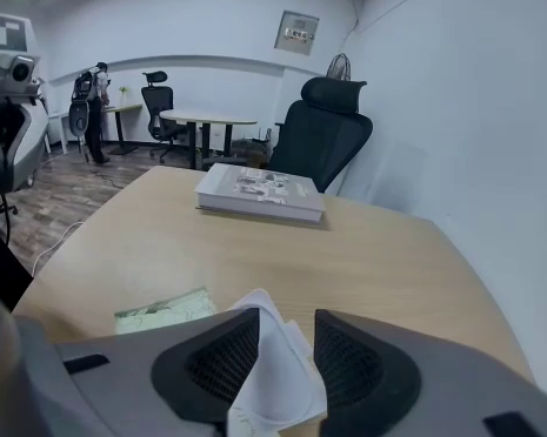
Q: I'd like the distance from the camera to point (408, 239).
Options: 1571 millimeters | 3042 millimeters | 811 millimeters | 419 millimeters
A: 419 millimeters
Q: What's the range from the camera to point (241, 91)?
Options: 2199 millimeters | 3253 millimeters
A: 2199 millimeters
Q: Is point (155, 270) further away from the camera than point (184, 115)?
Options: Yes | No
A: No
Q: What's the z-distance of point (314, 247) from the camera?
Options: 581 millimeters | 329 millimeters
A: 329 millimeters
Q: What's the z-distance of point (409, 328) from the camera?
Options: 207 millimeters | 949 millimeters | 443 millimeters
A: 207 millimeters
